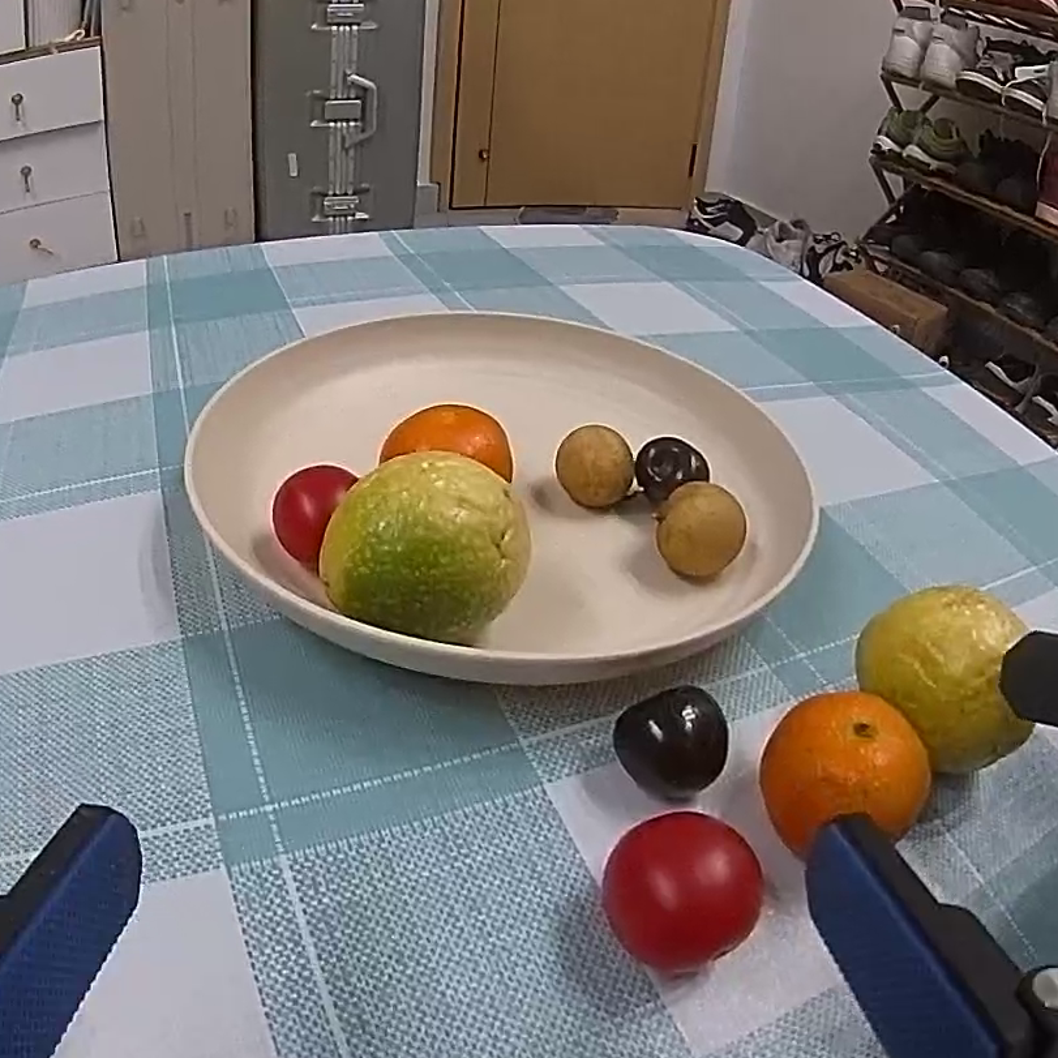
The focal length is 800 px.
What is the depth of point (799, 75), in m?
2.08
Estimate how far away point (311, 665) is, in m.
0.24
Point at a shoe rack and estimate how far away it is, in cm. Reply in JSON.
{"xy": [1016, 155], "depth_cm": 137.7}
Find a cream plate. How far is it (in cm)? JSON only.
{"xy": [742, 429], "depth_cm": 31.9}
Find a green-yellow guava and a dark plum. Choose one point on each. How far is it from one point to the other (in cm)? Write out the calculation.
Green-yellow guava: pixel (424, 544), depth ≈ 21.2 cm
Dark plum: pixel (668, 744), depth ≈ 20.1 cm
Offset in the image plane ≈ 8.2 cm
Depth offset = 21.2 - 20.1 = 1.1 cm
Distance = sqrt(offset in the image plane^2 + depth offset^2) = sqrt(8.2^2 + 1.1^2) = 8.3 cm
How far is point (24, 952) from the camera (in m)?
0.07
